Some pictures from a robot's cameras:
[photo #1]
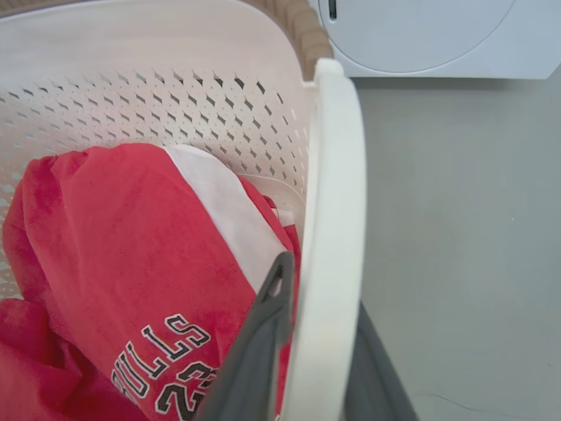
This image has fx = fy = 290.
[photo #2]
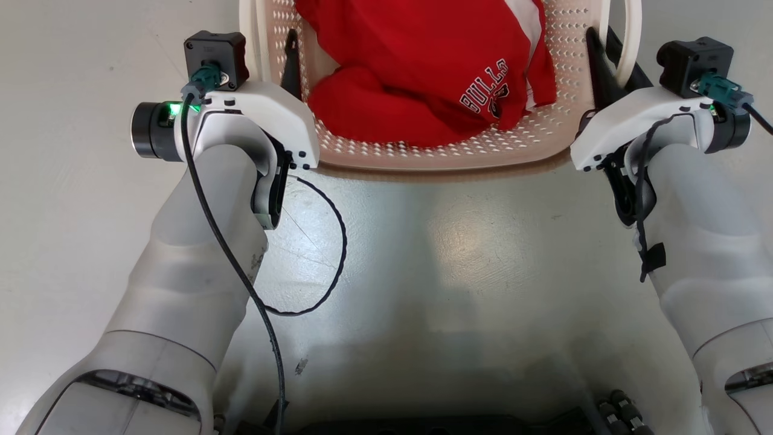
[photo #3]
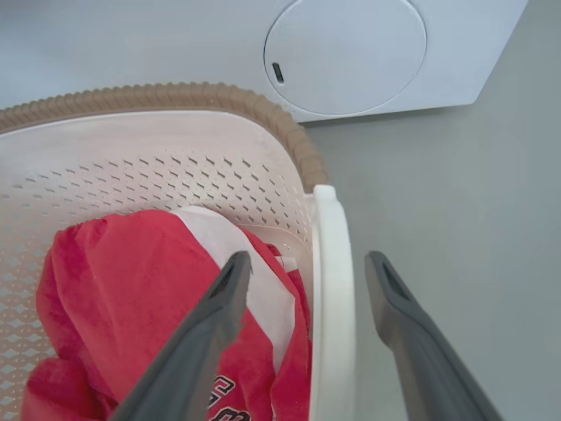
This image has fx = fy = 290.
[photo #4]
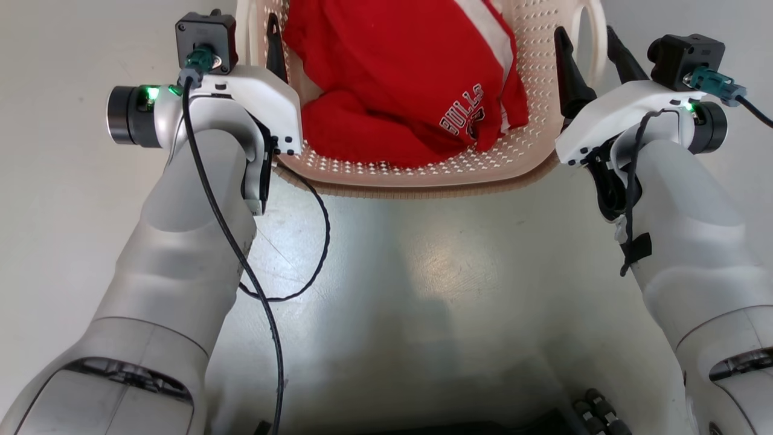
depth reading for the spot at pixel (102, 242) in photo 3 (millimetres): 203
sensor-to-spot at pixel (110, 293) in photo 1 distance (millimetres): 149
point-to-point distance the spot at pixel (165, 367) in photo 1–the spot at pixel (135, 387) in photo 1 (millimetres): 19
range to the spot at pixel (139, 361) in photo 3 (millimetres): 165
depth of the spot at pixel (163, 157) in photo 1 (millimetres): 173
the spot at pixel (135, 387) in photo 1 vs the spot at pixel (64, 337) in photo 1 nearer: spot at pixel (135, 387) in photo 1
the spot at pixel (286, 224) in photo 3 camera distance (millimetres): 207
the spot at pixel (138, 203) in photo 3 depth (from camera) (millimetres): 212
